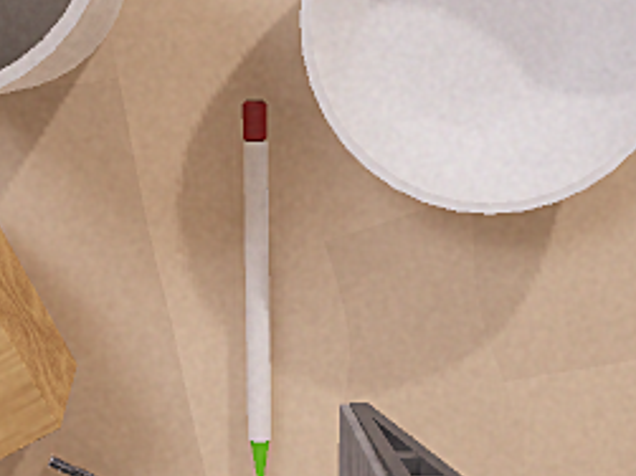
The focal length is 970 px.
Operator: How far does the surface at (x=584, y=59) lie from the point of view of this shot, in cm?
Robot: 30.5 cm, roughly.
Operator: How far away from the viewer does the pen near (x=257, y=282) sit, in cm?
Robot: Close to 30.2 cm.
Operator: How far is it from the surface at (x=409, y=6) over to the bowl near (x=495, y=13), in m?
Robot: Estimated: 0.027 m.
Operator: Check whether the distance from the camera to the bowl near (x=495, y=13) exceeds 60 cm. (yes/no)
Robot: no
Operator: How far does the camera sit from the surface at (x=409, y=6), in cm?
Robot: The depth is 29.8 cm.
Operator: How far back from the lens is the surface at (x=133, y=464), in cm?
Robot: Roughly 31.5 cm from the viewpoint.
